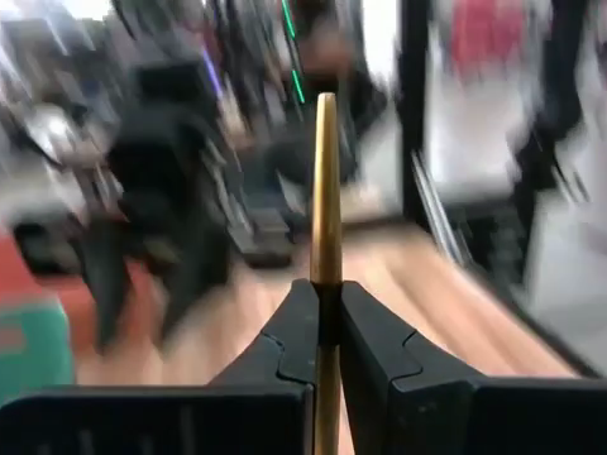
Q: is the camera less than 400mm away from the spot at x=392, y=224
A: No
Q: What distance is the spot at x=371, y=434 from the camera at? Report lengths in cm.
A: 7cm
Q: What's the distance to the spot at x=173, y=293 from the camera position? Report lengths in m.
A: 0.23m
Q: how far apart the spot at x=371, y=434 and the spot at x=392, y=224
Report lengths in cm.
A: 66cm
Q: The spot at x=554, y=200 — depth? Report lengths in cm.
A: 74cm
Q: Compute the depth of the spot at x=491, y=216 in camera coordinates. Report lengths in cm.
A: 72cm
